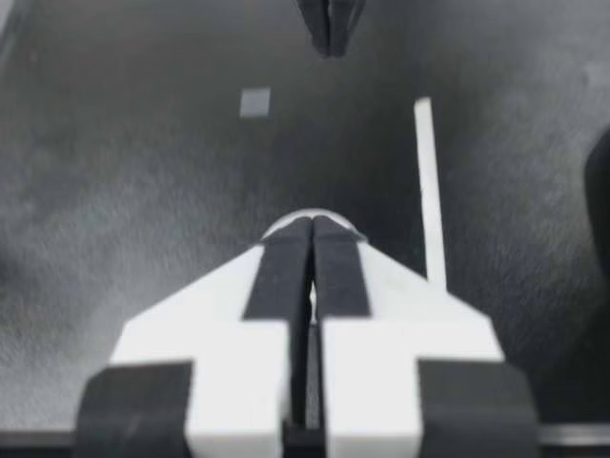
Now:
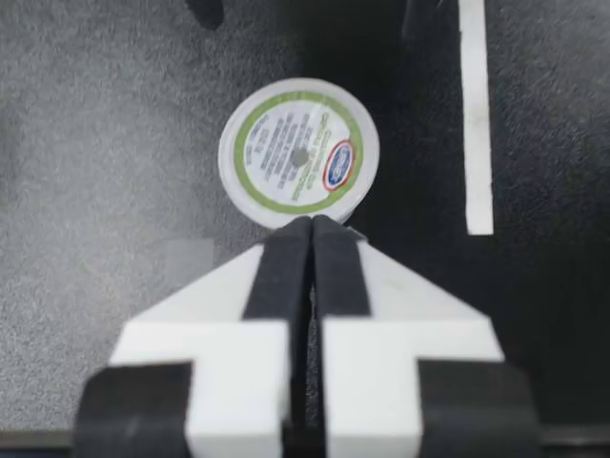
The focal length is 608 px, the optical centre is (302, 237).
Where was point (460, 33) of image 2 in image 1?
[418, 181]
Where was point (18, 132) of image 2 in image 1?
[114, 246]
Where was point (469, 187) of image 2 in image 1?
[427, 277]
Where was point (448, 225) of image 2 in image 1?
hidden
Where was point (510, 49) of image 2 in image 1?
[452, 189]
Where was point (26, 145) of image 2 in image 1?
[118, 255]
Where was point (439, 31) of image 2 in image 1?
[404, 179]
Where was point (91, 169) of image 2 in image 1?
[163, 270]
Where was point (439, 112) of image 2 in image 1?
[405, 229]
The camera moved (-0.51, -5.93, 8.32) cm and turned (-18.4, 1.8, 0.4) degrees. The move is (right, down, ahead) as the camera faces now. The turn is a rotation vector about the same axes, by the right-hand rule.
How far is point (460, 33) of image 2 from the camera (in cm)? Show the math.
In image 1: (418, 181)
Lens distortion: small
With the camera's turn undone = (418, 181) rotated by (18.4, -1.8, -0.4) degrees = (406, -29)
Disparity in y = -29 − 33 = -62 px
Pixels from centre = -29 − 237 = -266 px
Depth = (focal length × move down − pixels from centre × move ahead) ÷ disparity = (608 × (-5.93) − (-266) × 8.32) ÷ (-62) = (-3605.44 − (-2213.12)) ÷ (-62) = -1392.32 ÷ (-62) = 22.5 cm
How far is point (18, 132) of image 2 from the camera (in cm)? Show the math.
In image 1: (114, 246)
Lens distortion: small
With the camera's turn undone = (114, 246) rotated by (18.4, -1.8, -0.4) degrees = (82, 45)
Disparity in y = 45 − 132 = -87 px
Pixels from centre = 45 − 237 = -192 px
Depth = (focal length × move down − pixels from centre × move ahead) ÷ disparity = (608 × (-5.93) − (-192) × 8.32) ÷ (-87) = (-3605.44 − (-1597.44)) ÷ (-87) = -2008 ÷ (-87) = 23.1 cm
